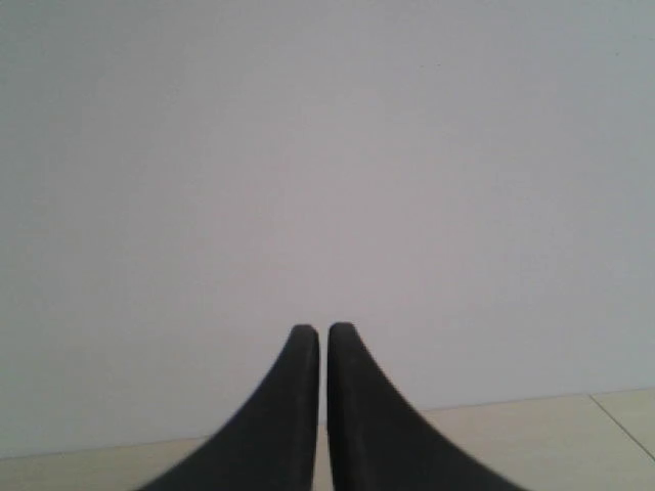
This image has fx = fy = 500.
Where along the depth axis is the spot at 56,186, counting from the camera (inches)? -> approximately 25.7 inches
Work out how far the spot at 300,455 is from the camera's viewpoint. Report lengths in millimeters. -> approximately 66 millimeters
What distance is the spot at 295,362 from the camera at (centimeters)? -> approximately 9.5 centimeters
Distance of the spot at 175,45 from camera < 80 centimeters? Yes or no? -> yes
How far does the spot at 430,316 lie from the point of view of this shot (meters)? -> approximately 0.727 meters
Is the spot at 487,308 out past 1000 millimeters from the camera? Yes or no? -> no
